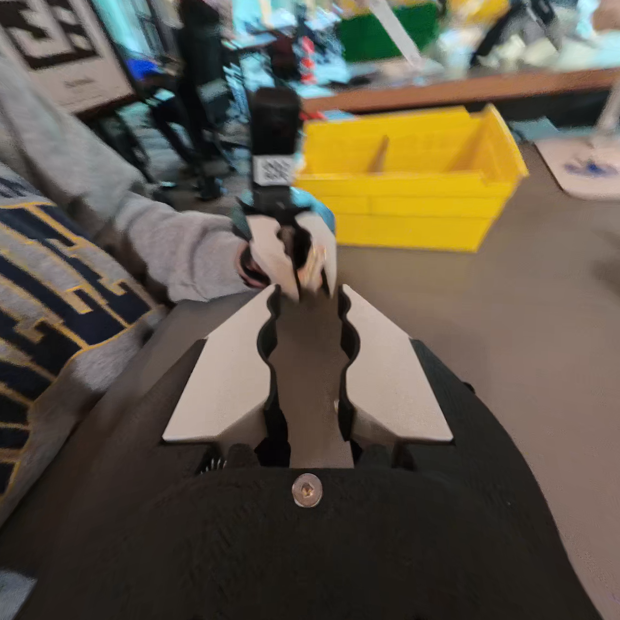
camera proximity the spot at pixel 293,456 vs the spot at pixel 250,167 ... spot at pixel 293,456
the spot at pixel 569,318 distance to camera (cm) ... 24.9
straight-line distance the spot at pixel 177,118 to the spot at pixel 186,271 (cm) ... 276.5
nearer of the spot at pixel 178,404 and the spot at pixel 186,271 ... spot at pixel 178,404
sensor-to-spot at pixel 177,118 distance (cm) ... 228.8
